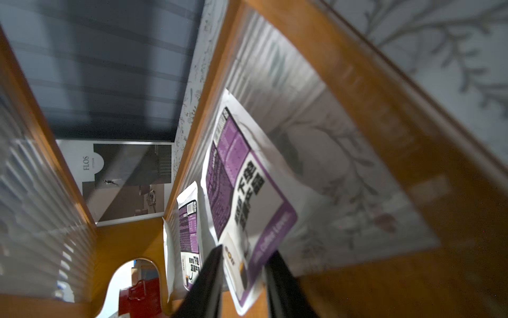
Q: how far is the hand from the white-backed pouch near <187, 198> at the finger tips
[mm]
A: 154 millimeters.
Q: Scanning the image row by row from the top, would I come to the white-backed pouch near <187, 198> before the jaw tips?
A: Yes.
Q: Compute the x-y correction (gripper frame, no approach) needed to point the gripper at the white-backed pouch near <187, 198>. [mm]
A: Left: 77 millimeters and down: 59 millimeters.
